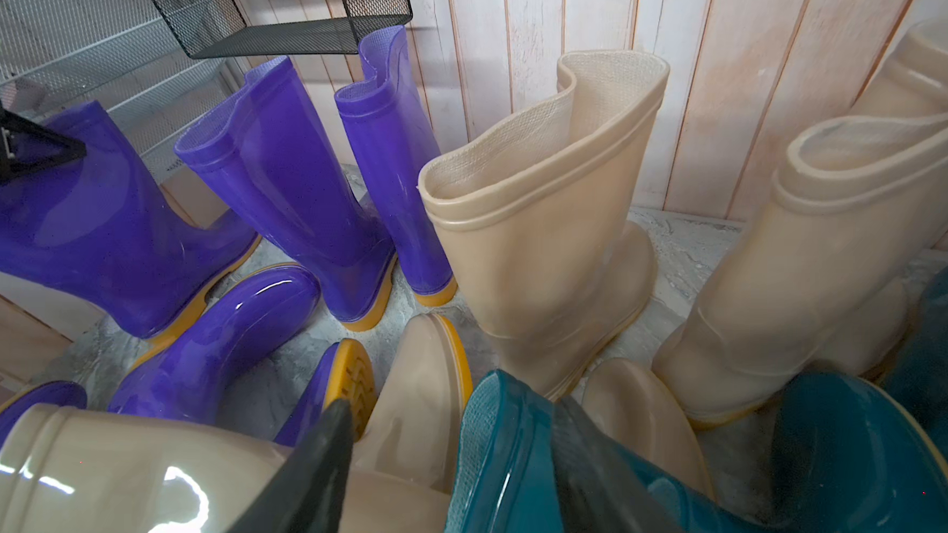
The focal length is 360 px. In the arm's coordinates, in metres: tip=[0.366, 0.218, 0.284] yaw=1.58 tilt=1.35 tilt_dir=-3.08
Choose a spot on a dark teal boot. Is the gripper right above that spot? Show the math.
Dark teal boot: pixel (518, 486)
Spot straight below the gripper: (501, 513)
Gap right in the picture ≈ 0.008 m
Gap up in the picture ≈ 0.008 m
Picture right, in the arm's axes = (cos(yaw), sin(yaw)) = (cos(1.58), sin(1.58)) = (-0.009, 1.000)
Picture up, in the arm's axes = (-sin(yaw), cos(yaw)) = (-1.000, -0.009)
Move = gap right × picture right + gap up × picture up = 0.008 × (-0.009, 1.000) + 0.008 × (-1.000, -0.009) = (-0.008, 0.008) m
Goal = tip + move = (0.366, 0.218) + (-0.008, 0.008) = (0.358, 0.226) m
Distance to move = √((-0.008)² + 0.008²) = 0.011 m
Lined up (within 0.02 m)? 0.011 < 0.02, so yes
